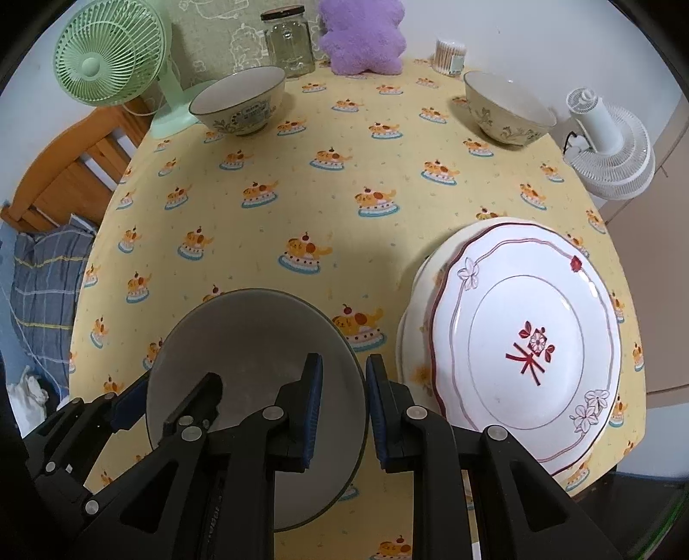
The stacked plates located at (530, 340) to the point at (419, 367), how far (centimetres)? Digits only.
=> 9.5
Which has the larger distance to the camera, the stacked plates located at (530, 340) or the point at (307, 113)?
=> point at (307, 113)
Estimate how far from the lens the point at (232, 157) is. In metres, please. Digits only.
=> 0.270
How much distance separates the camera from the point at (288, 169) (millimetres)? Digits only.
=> 253
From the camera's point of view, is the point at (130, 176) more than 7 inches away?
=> Yes.
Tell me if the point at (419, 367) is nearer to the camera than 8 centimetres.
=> No.
